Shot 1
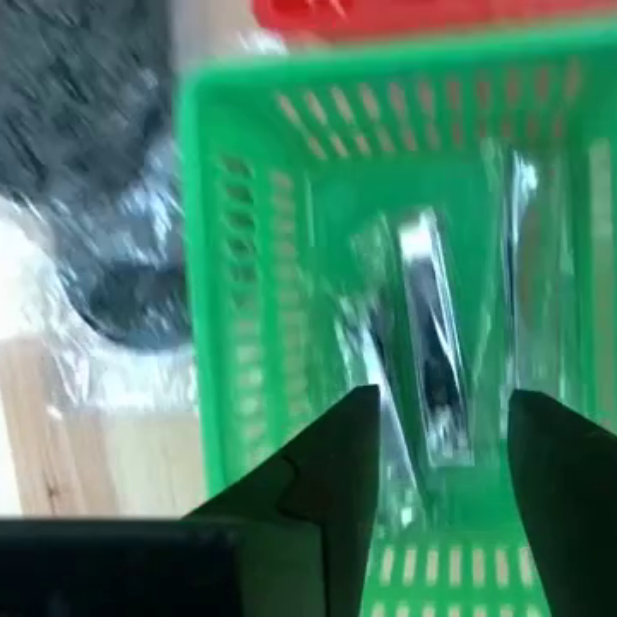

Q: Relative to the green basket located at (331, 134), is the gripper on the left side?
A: no
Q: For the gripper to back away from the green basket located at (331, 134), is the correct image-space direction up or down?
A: down
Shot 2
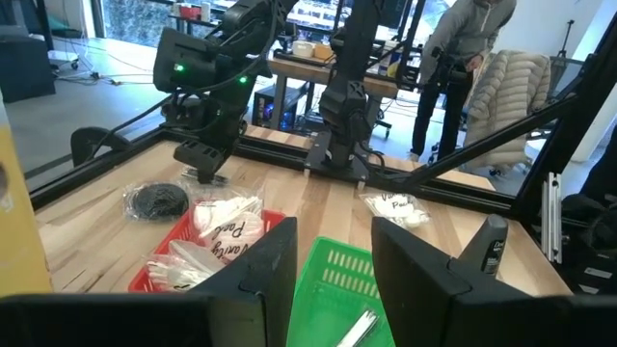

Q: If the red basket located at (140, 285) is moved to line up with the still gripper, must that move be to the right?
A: yes
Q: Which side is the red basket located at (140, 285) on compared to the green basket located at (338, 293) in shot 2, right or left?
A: left
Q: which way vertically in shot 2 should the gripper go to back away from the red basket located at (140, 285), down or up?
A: up
